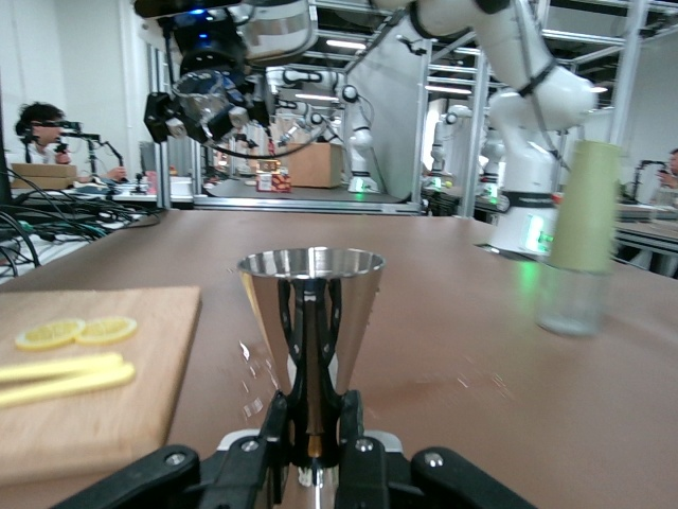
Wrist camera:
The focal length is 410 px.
### Estimate the camera's range to the jigger @ (308, 301).
A. 0.036 meters
B. 0.075 meters
C. 0.052 meters
D. 0.108 meters
D

### For this image, is the camera closer to the spot at pixel (474, 341) or not, when compared with the spot at pixel (439, 453)?
A. No
B. Yes
A

### How far away does the spot at pixel (412, 367) sit from the point where this was shot?
A. 0.196 meters
B. 0.407 meters
B

### Give me the depth of the spot at pixel (53, 381).
A. 0.129 meters
B. 0.478 meters
C. 0.199 meters
D. 0.309 meters
D

### camera to the spot at pixel (48, 344) distance pls
A. 0.254 meters
B. 0.176 meters
C. 0.368 meters
C

### From the camera's viewpoint, is the spot at pixel (469, 249) closer in than the spot at pixel (642, 458)?
A. No
B. Yes
A

### Give an estimate of the distance between the jigger @ (308, 301) and the spot at pixel (642, 458).
A. 0.177 meters
B. 0.316 meters
B

